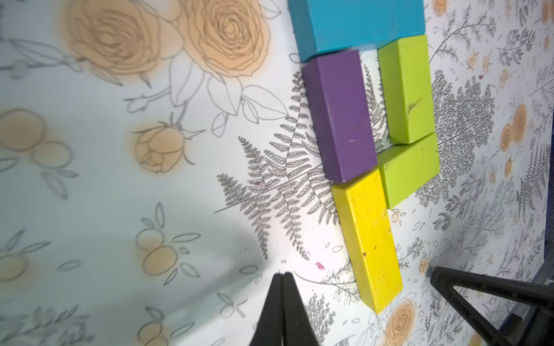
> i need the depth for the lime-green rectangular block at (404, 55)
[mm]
117 mm
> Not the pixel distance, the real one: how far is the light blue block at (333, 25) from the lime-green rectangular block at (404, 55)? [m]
0.055 m
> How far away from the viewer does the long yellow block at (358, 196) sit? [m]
0.112 m
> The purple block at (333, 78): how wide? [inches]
1.2 in
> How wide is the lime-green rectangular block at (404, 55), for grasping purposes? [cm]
3.2 cm
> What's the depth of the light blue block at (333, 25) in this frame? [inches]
3.7 in
